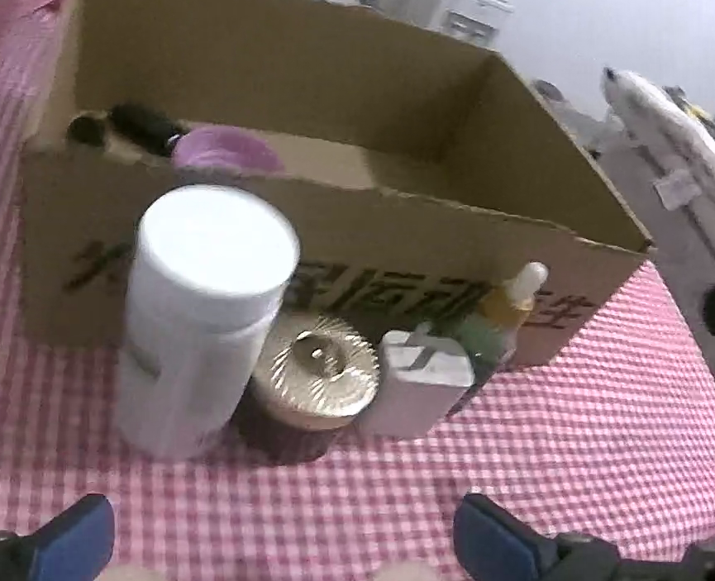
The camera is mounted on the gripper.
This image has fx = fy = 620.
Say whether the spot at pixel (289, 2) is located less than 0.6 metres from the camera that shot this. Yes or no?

yes

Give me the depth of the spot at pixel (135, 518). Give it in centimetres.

21.9 centimetres

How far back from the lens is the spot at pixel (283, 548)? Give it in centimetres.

23.5 centimetres

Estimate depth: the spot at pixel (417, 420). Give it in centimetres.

29.2 centimetres

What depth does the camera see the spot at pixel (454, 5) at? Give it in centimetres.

170.7 centimetres

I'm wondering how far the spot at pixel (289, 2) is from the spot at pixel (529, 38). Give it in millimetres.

1951 millimetres

